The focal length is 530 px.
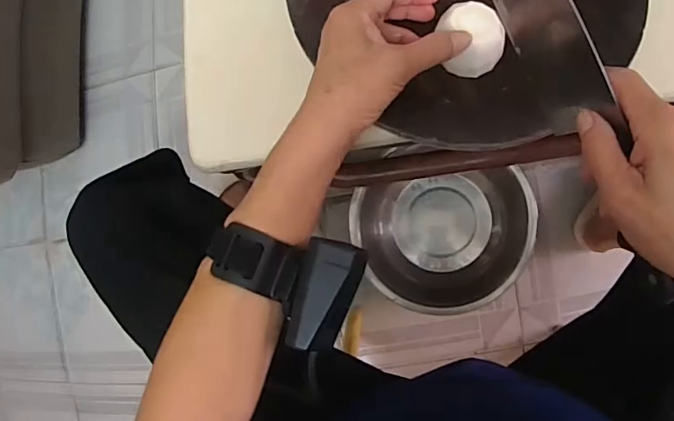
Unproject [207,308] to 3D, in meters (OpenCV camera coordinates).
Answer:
(-0.078, 0.059, 0.310)

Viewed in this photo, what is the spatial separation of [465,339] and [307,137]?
652 mm

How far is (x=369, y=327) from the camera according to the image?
87.5 centimetres

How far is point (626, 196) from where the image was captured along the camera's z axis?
24.1cm

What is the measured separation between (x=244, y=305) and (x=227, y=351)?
0.100 ft

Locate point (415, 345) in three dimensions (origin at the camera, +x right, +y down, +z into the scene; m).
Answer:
(0.129, 0.228, 0.867)

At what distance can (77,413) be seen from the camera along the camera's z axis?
1054mm

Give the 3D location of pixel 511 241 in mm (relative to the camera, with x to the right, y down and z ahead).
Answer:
(288, 53, 845)

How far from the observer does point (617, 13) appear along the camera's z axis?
14.64 inches

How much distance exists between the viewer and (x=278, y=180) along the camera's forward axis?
1.067 feet

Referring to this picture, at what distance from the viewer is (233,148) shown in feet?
1.529

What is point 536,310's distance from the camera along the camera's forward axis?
0.875m

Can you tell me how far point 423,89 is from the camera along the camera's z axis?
400 mm

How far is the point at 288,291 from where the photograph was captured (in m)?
0.324
